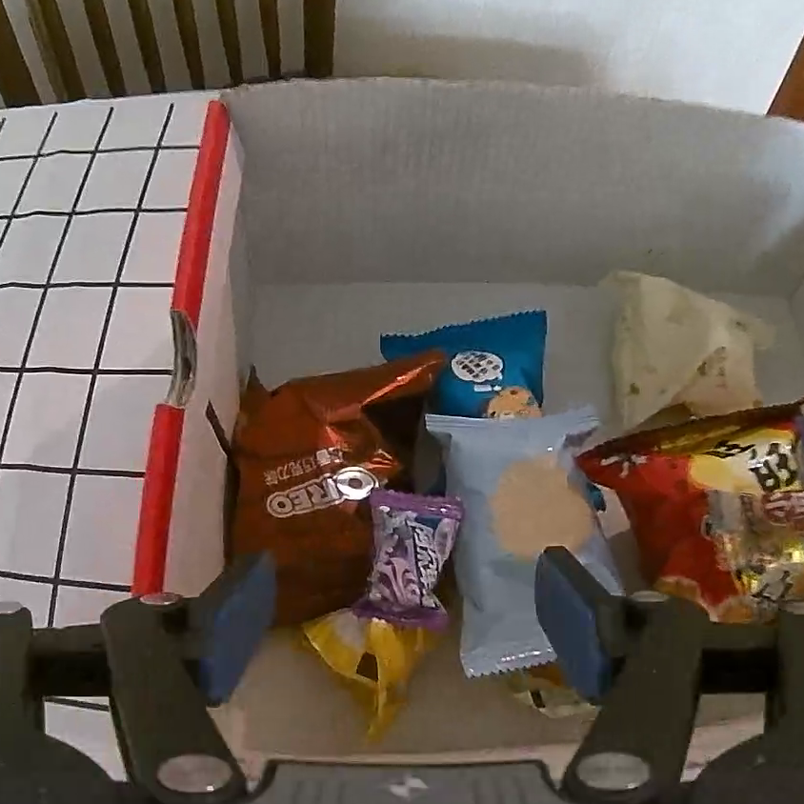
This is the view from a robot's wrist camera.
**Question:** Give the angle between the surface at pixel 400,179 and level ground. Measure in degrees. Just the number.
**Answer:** 84

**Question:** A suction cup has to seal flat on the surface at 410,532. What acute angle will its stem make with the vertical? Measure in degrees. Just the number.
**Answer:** 14

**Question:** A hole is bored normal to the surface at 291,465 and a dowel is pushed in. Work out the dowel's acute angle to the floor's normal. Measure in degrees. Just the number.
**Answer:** 24

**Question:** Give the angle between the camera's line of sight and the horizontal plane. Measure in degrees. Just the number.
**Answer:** 63

